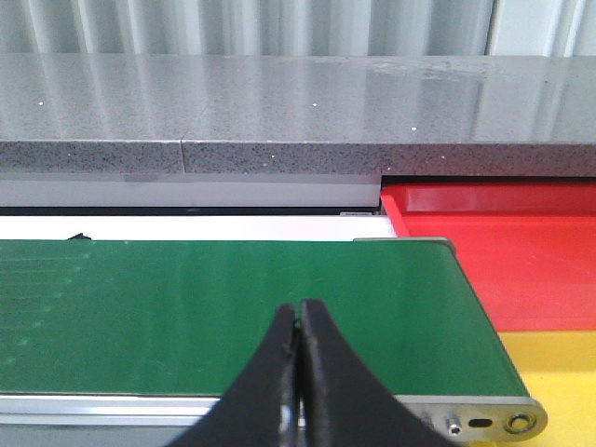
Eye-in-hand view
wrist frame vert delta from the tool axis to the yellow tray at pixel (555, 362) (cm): 14.6 down
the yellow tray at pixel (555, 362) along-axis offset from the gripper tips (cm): 17.6
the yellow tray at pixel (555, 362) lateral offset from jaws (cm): 18.2 to the right
